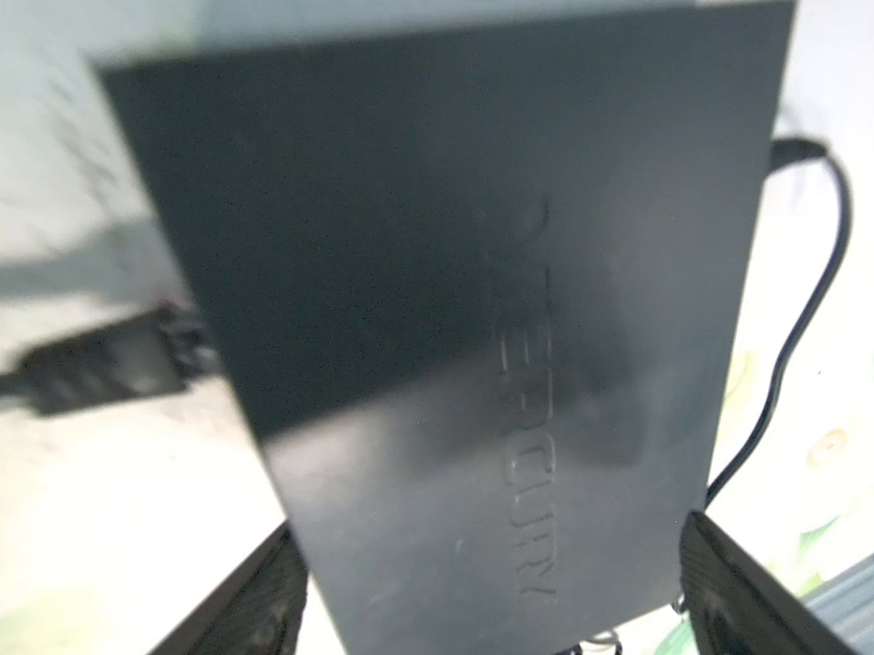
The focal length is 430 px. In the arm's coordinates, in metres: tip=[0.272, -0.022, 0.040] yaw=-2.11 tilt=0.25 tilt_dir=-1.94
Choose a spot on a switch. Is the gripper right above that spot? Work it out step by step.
Switch: pixel (462, 261)
Spot straight below the gripper: (478, 522)
Gap right in the picture ≈ -0.002 m
Gap up in the picture ≈ 0.058 m
Picture right, in the arm's axes = (cos(yaw), sin(yaw)) = (cos(-2.11), sin(-2.11)) = (-0.513, -0.858)
Picture up, in the arm's axes = (-sin(yaw), cos(yaw)) = (0.858, -0.513)
Move = gap right × picture right + gap up × picture up = -0.002 × (-0.513, -0.858) + 0.058 × (0.858, -0.513) = (0.051, -0.028) m
New position = tip + move = (0.272, -0.022) + (0.051, -0.028) = (0.323, -0.050) m
Length of the move = √(0.051² + (-0.028)²) = 0.058 m
Lined up (within 0.02 m)? 0.058 ≥ 0.02, so no
